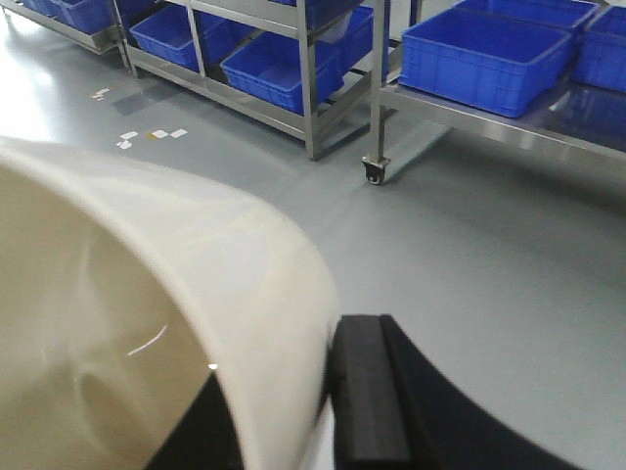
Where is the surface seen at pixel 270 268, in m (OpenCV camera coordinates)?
(-0.010, 0.012, 0.116)

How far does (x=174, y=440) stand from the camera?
79 millimetres

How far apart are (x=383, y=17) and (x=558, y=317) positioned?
959mm

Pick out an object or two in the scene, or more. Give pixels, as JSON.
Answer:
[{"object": "white bin", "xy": [147, 274]}]

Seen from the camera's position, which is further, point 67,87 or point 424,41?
point 67,87

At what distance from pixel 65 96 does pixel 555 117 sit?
2.224m

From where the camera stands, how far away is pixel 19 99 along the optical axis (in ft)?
8.031

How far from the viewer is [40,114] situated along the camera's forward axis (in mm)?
2309

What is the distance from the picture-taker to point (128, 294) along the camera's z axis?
0.181 meters

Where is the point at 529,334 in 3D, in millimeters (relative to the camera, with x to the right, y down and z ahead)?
(563, 300, 1246)

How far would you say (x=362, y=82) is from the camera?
1.921 m

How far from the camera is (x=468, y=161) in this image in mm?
1854

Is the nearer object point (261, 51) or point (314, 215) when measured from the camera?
point (314, 215)

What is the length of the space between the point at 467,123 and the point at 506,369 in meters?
0.679

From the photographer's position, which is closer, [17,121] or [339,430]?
[339,430]

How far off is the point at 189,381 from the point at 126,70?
2.788m

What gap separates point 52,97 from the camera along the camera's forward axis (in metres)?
2.440

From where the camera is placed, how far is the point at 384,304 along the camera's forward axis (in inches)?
52.79
